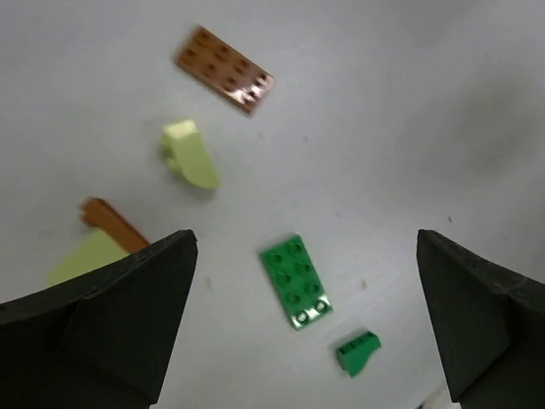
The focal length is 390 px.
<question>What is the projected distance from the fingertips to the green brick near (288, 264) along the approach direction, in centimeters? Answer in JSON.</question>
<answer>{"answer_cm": 5.7}</answer>
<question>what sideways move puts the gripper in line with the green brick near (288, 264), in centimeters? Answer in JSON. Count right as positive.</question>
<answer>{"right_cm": -1.6}</answer>
